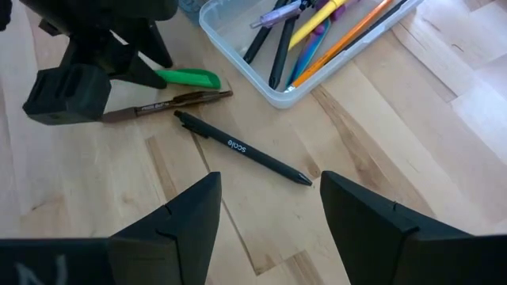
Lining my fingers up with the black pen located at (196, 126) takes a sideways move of 6.4cm to the left.
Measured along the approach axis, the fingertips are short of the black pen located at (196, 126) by 13.8cm.
